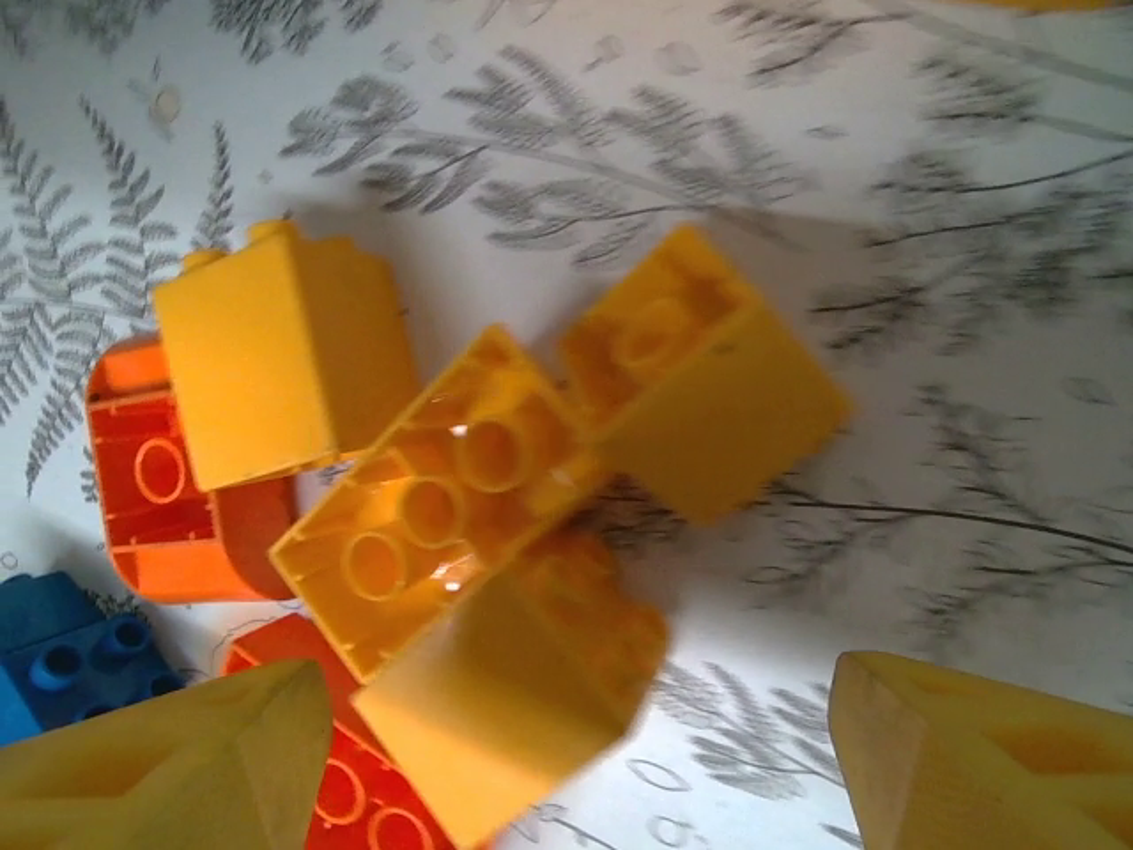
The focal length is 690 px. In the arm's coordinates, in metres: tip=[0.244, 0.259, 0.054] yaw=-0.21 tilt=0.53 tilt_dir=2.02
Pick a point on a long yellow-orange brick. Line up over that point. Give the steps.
Long yellow-orange brick: pixel (425, 514)
Where the gripper would land: (608, 654)
Error right in the picture ≈ -0.036 m
Error up in the picture ≈ 0.019 m
Picture right, in the arm's axes = (cos(yaw), sin(yaw)) = (cos(-0.21), sin(-0.21)) = (0.978, -0.208)
Picture up, in the arm's axes = (-sin(yaw), cos(yaw)) = (0.208, 0.978)
Move = error right · picture right + error up · picture up = -0.036 · (0.978, -0.208) + 0.019 · (0.208, 0.978) = (-0.031, 0.026) m
Goal = tip + move = (0.244, 0.259) + (-0.031, 0.026) = (0.213, 0.285) m
Length of the move = √((-0.031)² + 0.026²) = 0.040 m
Lined up to begin with (within 0.02 m)? 0.040 ≥ 0.02, so no
